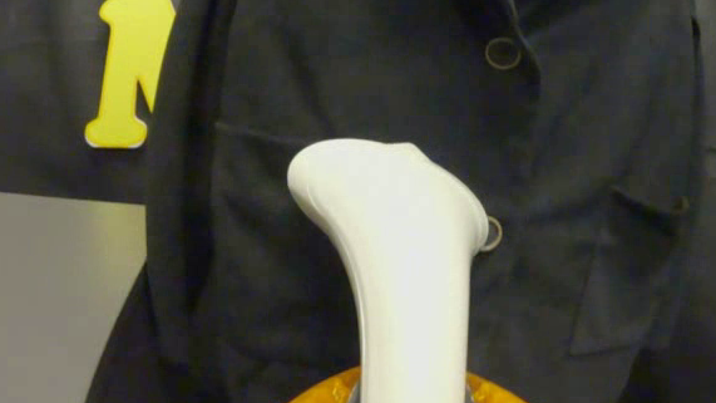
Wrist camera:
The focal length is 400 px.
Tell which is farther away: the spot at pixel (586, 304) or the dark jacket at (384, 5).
spot at pixel (586, 304)
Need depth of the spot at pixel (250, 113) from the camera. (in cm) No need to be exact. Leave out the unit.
23
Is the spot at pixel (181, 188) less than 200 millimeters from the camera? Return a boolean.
false
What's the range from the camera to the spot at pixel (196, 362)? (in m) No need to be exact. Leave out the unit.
0.28
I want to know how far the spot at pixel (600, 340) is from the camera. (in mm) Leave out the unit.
257
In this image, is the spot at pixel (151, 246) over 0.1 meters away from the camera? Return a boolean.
true
